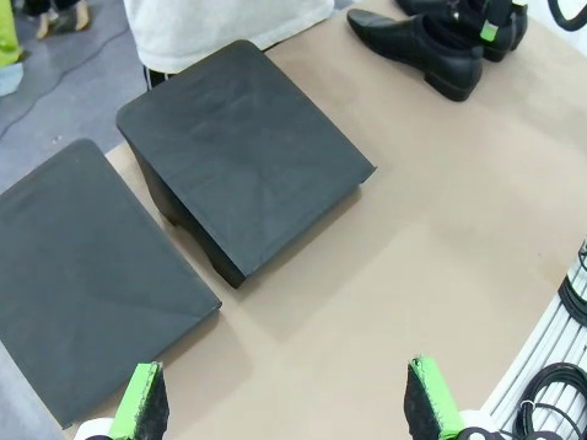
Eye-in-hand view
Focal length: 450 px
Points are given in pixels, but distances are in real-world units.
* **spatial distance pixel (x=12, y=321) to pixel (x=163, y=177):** 22.7 cm
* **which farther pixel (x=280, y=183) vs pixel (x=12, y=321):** pixel (x=280, y=183)
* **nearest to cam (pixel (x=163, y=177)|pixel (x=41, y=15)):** pixel (x=163, y=177)
